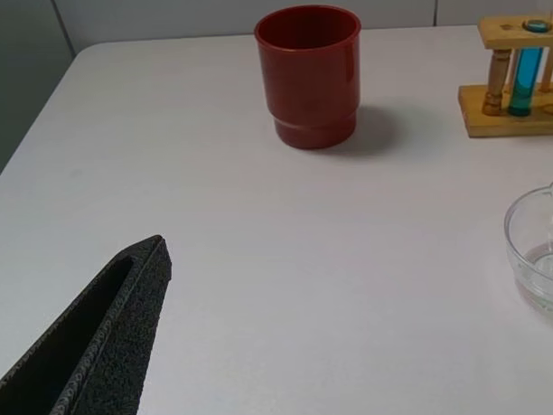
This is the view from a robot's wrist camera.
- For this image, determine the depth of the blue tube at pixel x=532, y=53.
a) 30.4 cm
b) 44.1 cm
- b
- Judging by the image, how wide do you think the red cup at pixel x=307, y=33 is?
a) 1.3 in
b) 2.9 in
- b
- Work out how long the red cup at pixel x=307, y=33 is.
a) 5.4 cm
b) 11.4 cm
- b
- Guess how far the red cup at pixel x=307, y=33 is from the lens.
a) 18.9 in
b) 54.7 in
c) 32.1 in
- a
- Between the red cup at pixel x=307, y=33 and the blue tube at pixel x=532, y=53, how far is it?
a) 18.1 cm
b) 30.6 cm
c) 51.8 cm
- a
